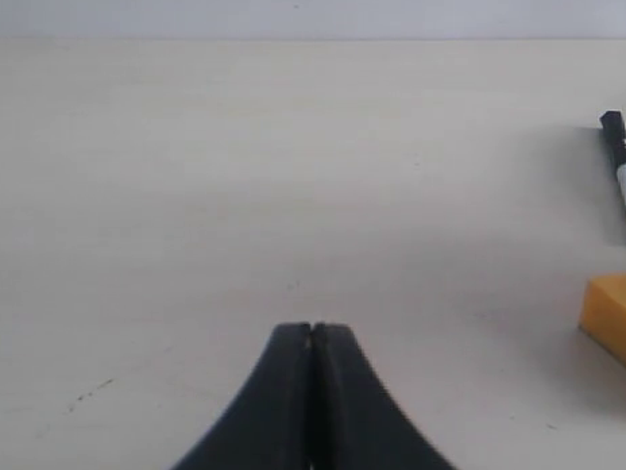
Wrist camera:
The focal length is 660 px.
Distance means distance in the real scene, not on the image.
> what is distance between pixel 271,191 and pixel 198,326
No need to be exact. Reply in plain English.
From pixel 271,191 to pixel 198,326 it is 5 inches.
> Which is the far one, pixel 271,191 or pixel 491,362? Reply in plain English.
Between pixel 491,362 and pixel 271,191, the one that lies farther from the camera is pixel 271,191.
> Estimate depth: pixel 560,235. No need to be exact. Reply in plain English.
Looking through the camera, pixel 560,235 is about 16 inches away.
> How far does the camera sit from pixel 198,326? No need to be exact. Reply in plain English.
The estimated depth of pixel 198,326 from the camera is 14 inches.
> how far away is pixel 560,235 from pixel 367,224
No need to be exact. Reply in plain English.
The distance separating pixel 367,224 and pixel 560,235 is roughly 5 inches.
> Where along the depth axis is pixel 367,224, counting from the camera? No need to be exact. Reply in plain English.
The distance from the camera to pixel 367,224 is 17 inches.
> Of pixel 46,189 and pixel 475,272, which has the smaller depth? Reply in plain English.
Comparing how far pixel 46,189 and pixel 475,272 are from the camera, the nearer is pixel 475,272.
